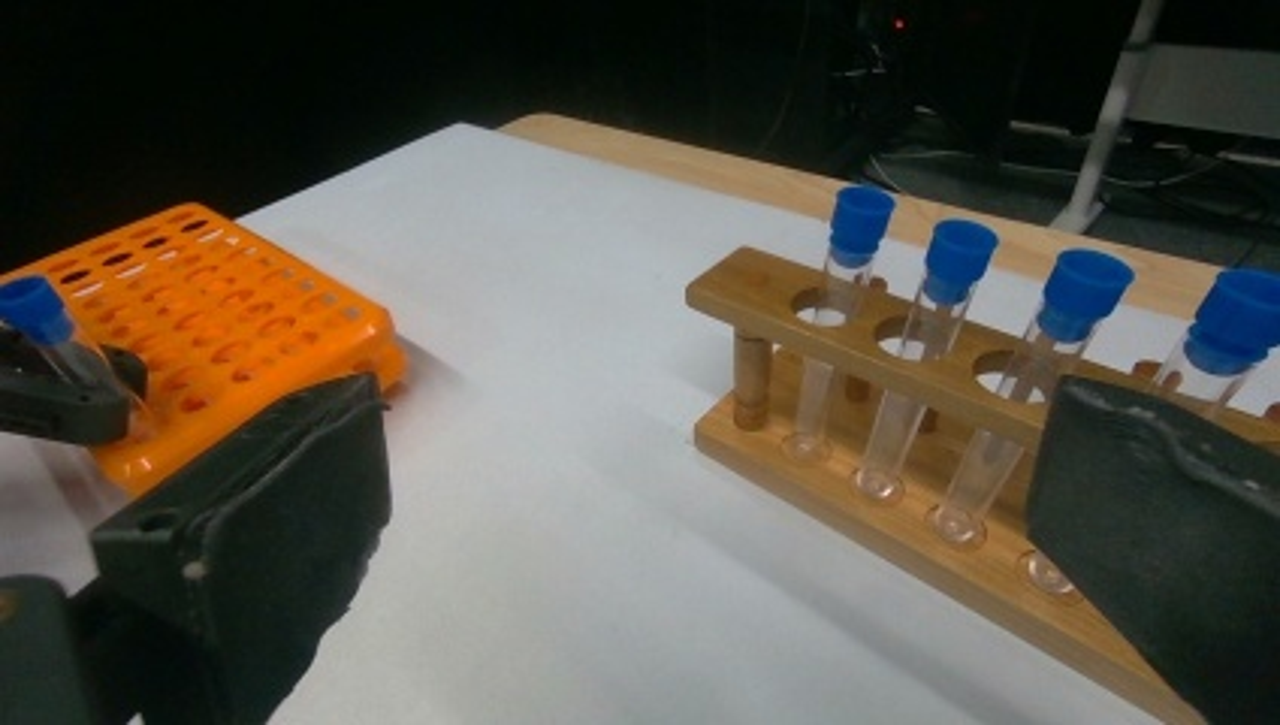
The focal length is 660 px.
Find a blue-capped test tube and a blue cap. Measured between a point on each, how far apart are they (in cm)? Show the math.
Blue-capped test tube: pixel (958, 258), depth ~ 17.0 cm
Blue cap: pixel (1091, 279), depth ~ 15.2 cm
Difference in the image plane ~ 2.4 cm
Depth difference = 17.0 - 15.2 = 1.8 cm
Straight-line distance = sqrt(difference in the image plane**2 + depth difference**2) = sqrt(2.4**2 + 1.8**2) = 3.0 cm
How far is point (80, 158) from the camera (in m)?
0.868
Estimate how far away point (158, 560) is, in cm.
5.3
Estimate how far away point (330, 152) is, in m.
1.176
